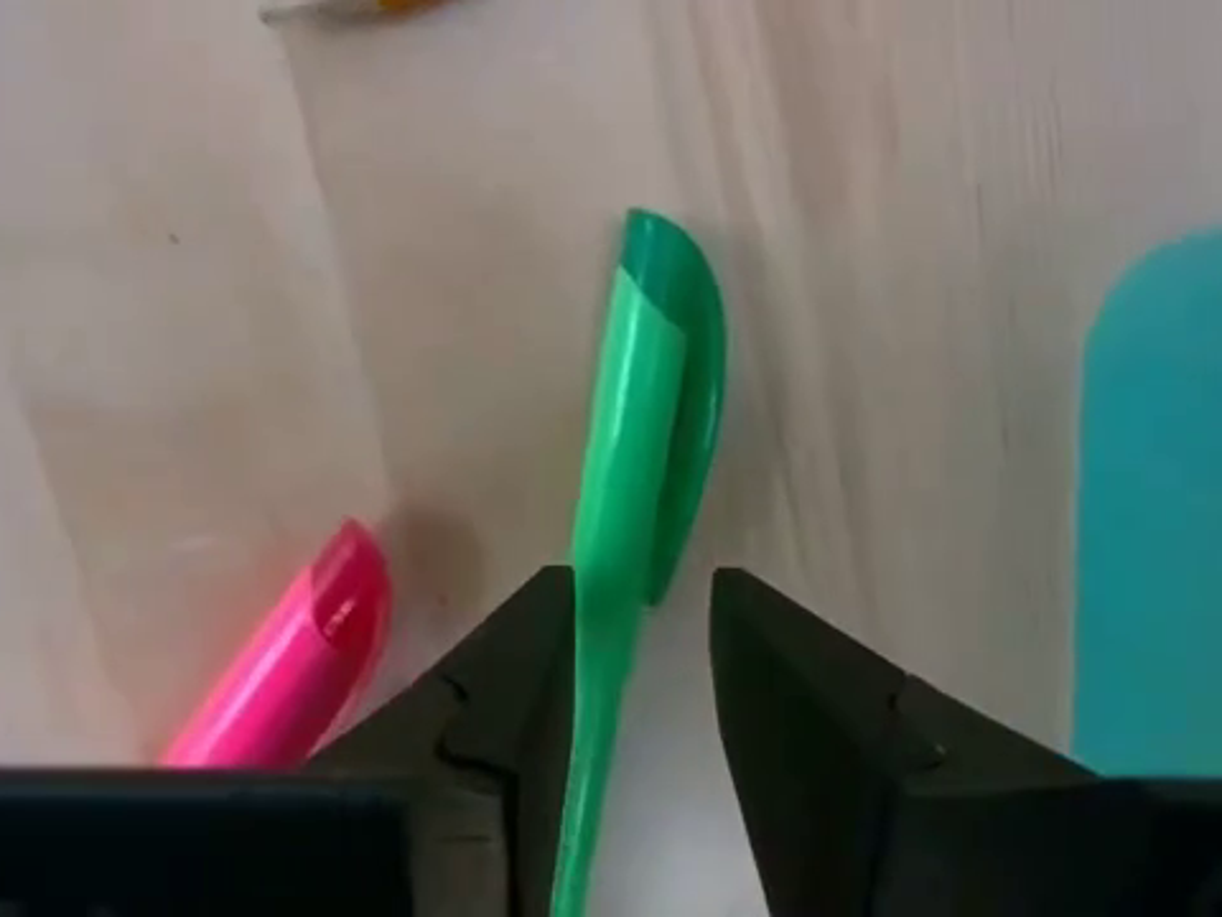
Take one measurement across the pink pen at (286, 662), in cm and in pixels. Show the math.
Actual size: about 1.6 cm
Opposite edges: (252, 636), (346, 707)
Apparent size = sqrt((346 - 252)^2 + (707 - 636)^2) = 118 px
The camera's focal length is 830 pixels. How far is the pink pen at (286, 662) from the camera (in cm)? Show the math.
Depth = focal length * actual size / apparent size = 830 * 1.6 / 118 = 11.3 cm
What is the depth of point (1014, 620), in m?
0.13
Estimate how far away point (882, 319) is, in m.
0.12
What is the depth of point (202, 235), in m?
0.11
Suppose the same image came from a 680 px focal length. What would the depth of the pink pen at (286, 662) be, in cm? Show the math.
Depth = focal length * actual size / apparent size = 680 * 1.6 / 118 = 9.2 cm
